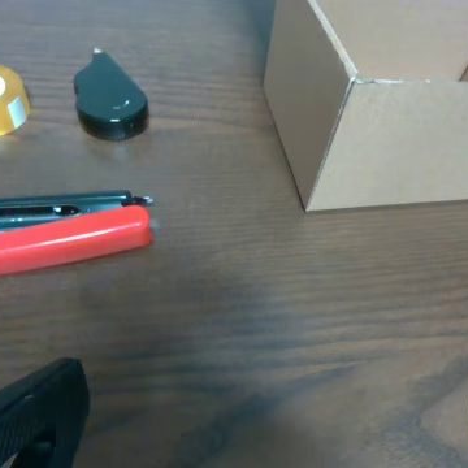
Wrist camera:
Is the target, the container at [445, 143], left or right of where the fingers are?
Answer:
Right
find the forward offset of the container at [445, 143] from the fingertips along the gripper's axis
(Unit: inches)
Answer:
6.8 in
